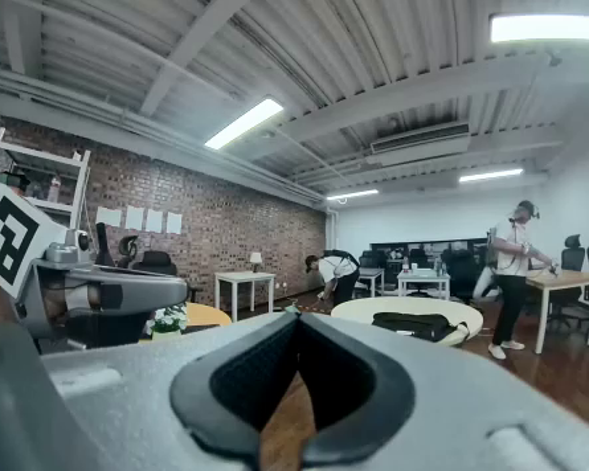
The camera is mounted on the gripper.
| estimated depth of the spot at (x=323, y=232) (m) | 6.04 |
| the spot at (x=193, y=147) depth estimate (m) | 2.47 |
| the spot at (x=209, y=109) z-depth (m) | 2.17 |
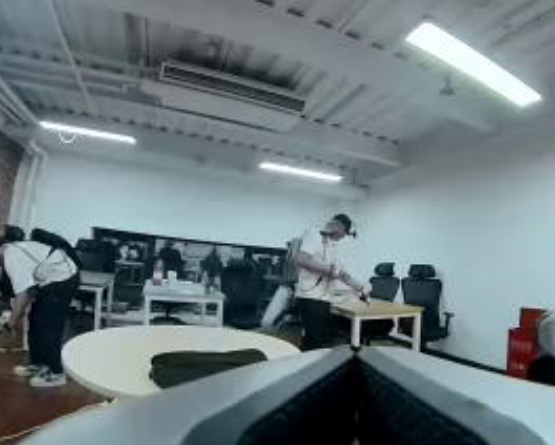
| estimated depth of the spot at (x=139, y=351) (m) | 1.32 |
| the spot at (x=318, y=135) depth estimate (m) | 4.15 |
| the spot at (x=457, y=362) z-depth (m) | 3.25 |
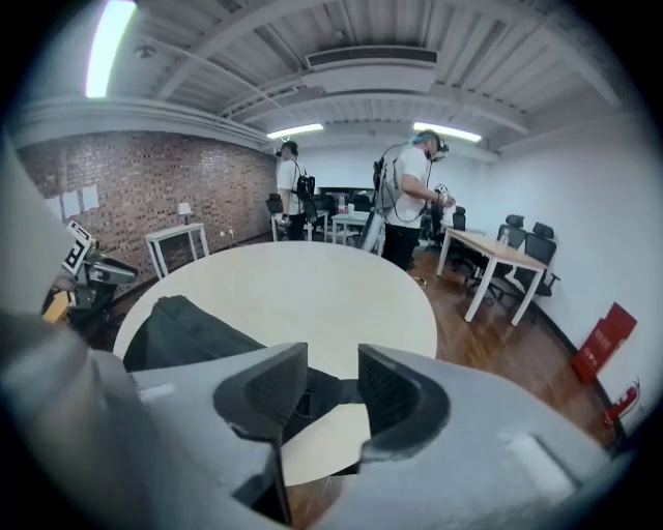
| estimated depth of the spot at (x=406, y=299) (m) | 0.44 |
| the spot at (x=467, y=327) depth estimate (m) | 1.23 |
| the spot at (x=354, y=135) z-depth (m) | 2.90 |
